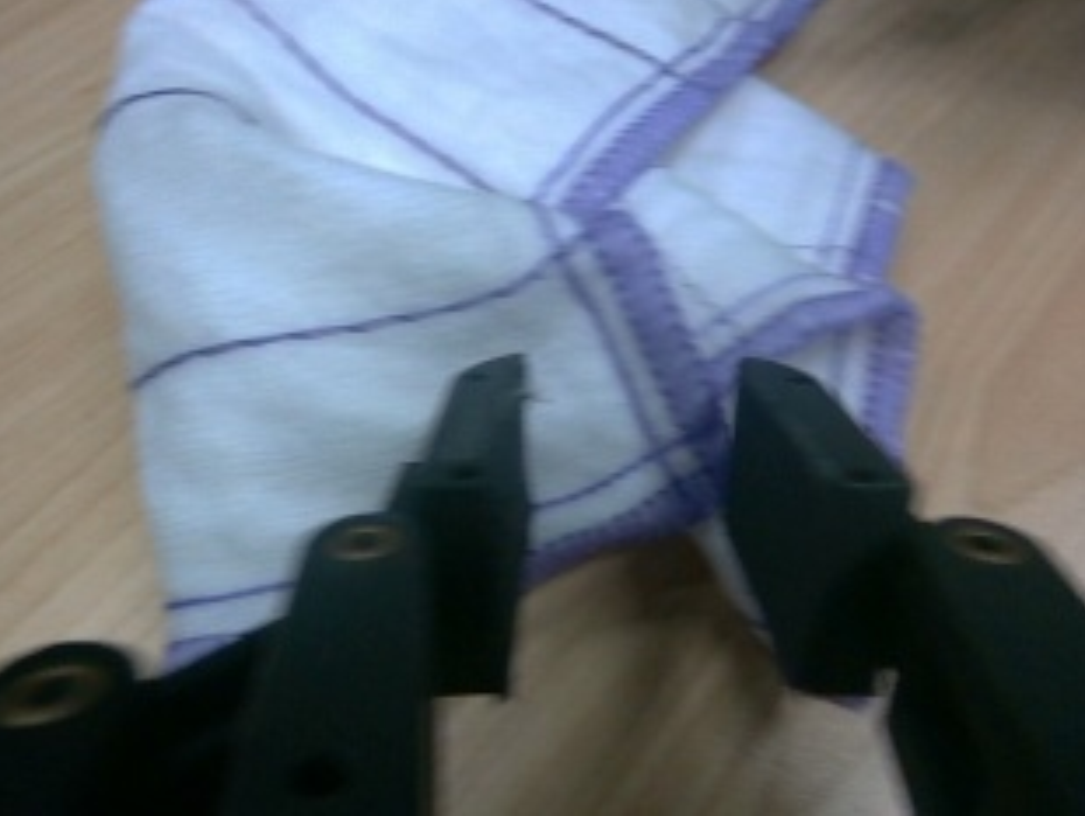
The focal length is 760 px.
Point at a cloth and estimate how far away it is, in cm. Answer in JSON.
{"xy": [460, 169], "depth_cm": 13.0}
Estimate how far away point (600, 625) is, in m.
0.12
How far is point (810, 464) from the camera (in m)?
0.07
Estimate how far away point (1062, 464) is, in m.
0.12
